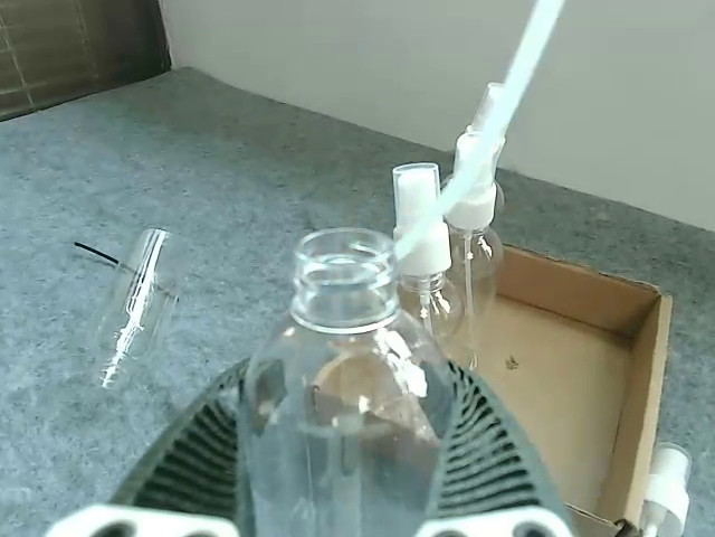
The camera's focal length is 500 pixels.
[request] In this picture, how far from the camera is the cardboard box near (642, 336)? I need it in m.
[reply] 0.298 m
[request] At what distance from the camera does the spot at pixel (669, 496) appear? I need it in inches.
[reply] 8.7 in
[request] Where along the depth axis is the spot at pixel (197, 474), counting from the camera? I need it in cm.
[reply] 8.6 cm
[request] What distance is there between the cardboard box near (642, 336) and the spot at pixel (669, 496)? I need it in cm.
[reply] 10.2 cm
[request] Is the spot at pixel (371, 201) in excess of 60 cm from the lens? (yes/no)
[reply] no
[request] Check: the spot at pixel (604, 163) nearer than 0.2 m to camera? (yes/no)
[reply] no
